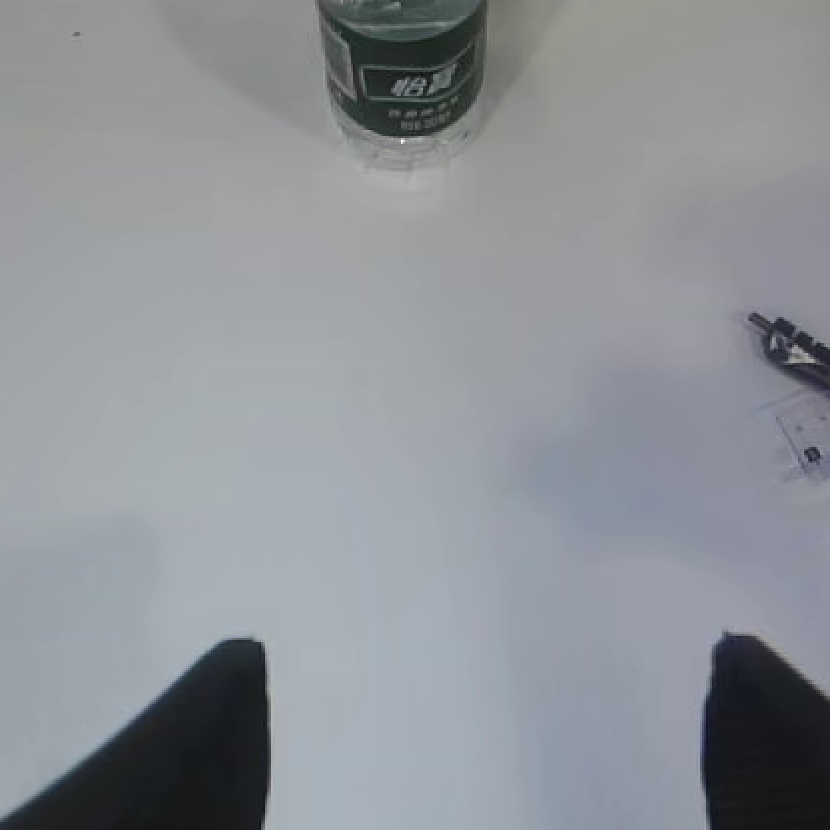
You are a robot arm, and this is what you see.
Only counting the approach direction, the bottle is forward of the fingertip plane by 249mm.
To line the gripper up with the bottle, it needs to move 26mm to the left.
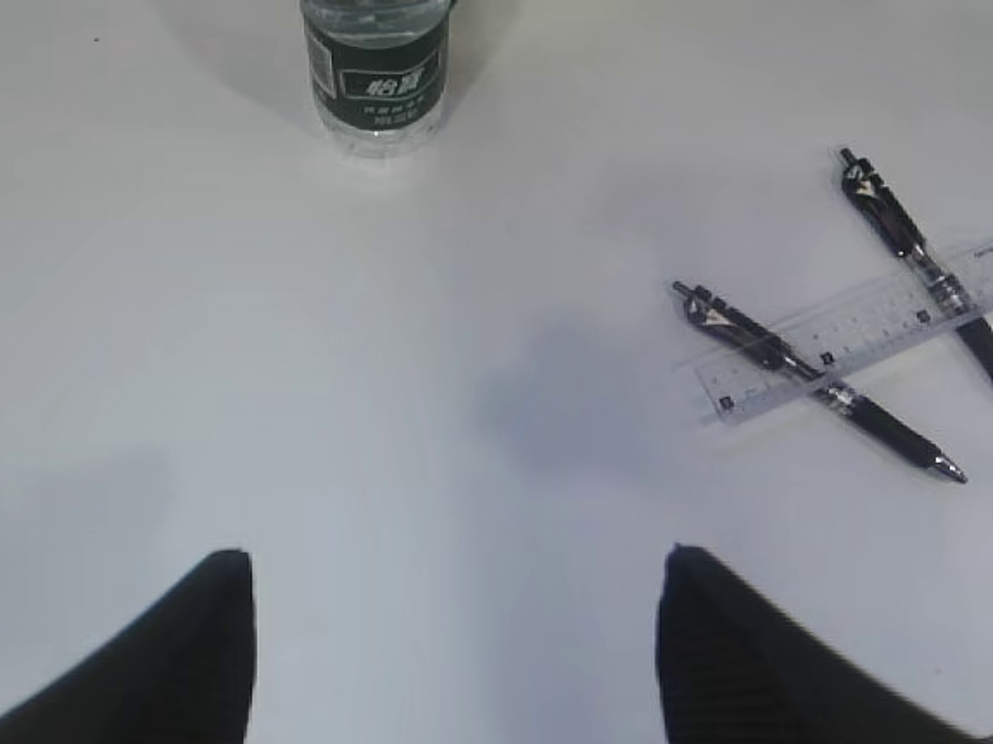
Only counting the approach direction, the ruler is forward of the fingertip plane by 269mm.
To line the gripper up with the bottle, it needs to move 28mm to the left.
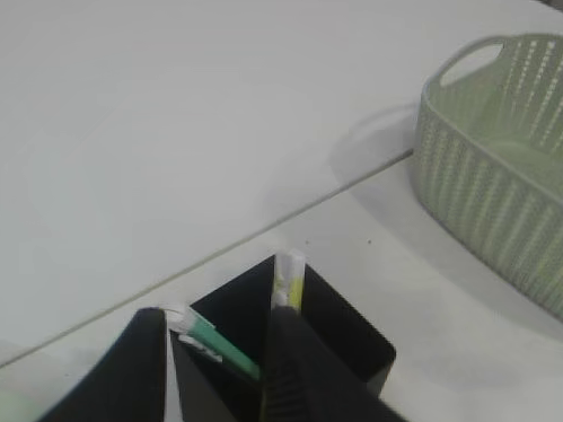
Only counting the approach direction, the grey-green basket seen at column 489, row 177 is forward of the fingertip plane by 222mm.
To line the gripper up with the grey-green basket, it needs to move 169mm to the right.
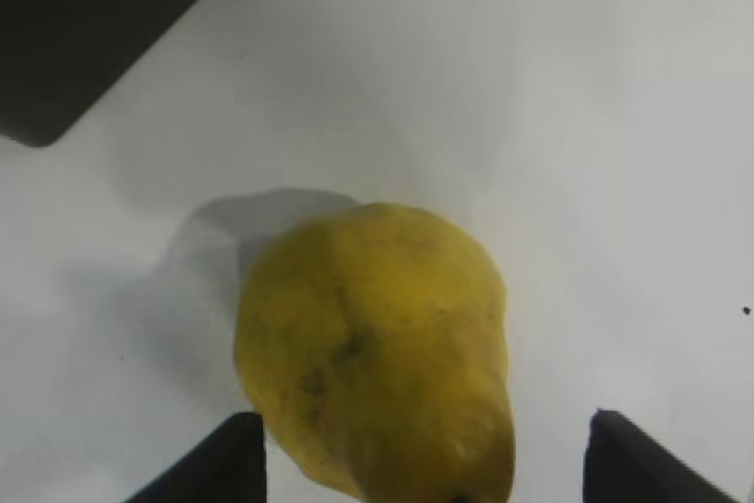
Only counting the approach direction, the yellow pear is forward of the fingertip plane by 7mm.
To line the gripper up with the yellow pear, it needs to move 10mm to the left.
